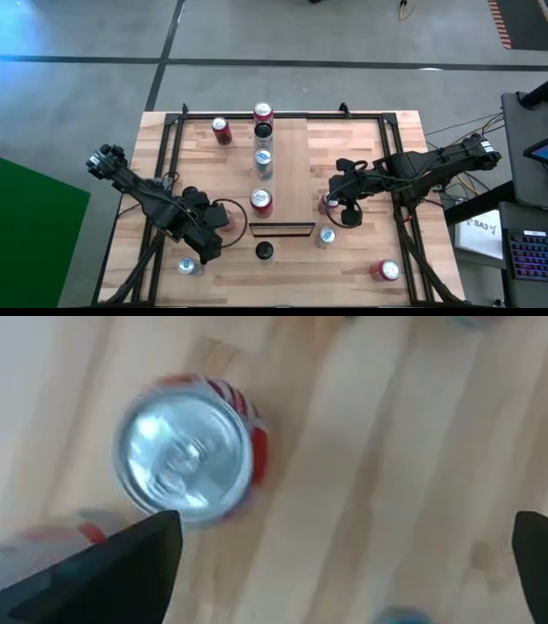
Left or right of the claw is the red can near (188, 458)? Left
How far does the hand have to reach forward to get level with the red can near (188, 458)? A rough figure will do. ~2 in
